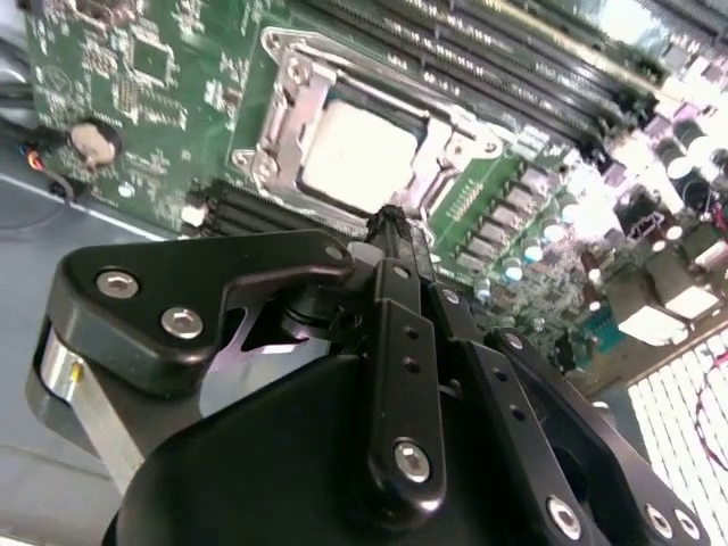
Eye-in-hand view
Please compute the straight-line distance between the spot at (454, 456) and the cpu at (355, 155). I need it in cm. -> 13.8 centimetres
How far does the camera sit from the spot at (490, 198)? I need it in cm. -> 20.3 centimetres
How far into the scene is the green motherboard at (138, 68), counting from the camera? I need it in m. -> 0.186 metres
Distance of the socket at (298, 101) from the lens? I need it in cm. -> 17.9 centimetres
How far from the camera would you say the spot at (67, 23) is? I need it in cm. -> 17.8 centimetres
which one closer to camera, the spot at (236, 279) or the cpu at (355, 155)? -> the spot at (236, 279)
